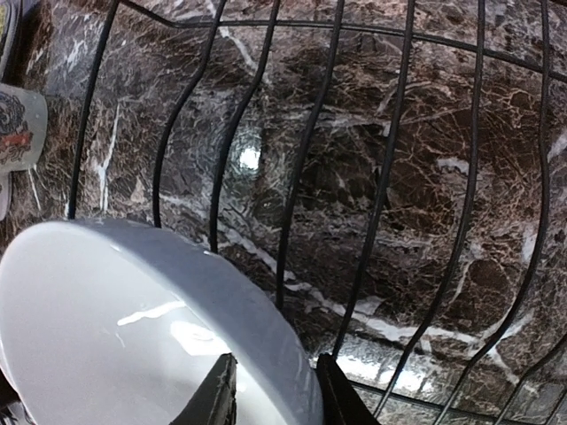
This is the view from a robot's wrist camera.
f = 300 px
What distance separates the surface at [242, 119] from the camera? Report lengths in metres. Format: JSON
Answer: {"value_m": 0.137}
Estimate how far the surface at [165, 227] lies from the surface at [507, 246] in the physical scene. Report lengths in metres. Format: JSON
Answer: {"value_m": 0.166}
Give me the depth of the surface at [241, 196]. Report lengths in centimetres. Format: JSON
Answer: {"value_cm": 14.0}
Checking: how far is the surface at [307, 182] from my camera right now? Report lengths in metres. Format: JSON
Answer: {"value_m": 0.127}
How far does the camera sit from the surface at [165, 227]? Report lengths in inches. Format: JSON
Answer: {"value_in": 6.3}
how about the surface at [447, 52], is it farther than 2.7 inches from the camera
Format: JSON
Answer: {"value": true}
